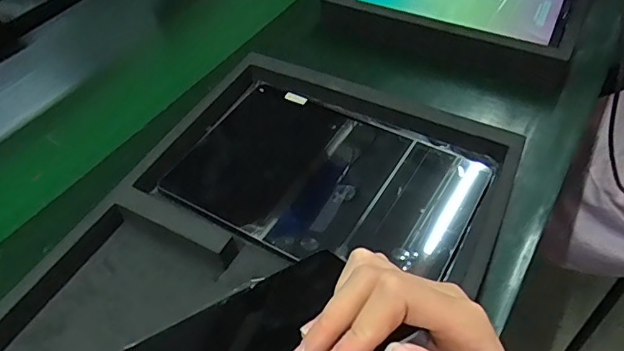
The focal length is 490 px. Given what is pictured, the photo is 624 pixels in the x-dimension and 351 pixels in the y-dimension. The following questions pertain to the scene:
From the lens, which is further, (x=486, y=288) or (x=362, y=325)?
(x=486, y=288)

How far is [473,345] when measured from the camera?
209 mm

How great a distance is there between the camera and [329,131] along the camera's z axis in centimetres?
49.3

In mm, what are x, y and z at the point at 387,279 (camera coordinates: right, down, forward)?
(31, 43, 206)

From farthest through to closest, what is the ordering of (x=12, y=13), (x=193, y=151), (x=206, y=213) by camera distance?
(x=12, y=13) → (x=193, y=151) → (x=206, y=213)

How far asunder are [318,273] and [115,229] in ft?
0.587

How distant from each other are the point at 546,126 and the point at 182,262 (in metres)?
0.375

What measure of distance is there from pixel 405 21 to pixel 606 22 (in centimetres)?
27.7

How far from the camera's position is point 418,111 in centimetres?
47.2

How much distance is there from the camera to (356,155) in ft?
1.495

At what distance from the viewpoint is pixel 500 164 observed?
441mm

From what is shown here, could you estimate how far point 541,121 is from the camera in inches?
19.80

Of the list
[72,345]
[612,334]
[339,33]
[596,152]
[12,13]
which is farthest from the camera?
[612,334]

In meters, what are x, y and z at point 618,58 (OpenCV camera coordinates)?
(0.406, -0.155, 0.652)

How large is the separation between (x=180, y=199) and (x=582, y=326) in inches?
41.08

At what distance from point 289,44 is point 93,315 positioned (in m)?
0.410

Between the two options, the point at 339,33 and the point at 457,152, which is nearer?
the point at 457,152

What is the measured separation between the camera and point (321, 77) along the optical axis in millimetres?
517

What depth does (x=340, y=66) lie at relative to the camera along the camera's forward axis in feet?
2.013

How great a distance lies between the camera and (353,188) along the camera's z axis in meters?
0.430

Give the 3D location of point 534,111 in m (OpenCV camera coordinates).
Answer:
(0.235, -0.068, 0.522)

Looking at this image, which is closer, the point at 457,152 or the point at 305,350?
the point at 305,350

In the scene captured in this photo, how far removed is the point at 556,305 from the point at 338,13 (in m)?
0.871
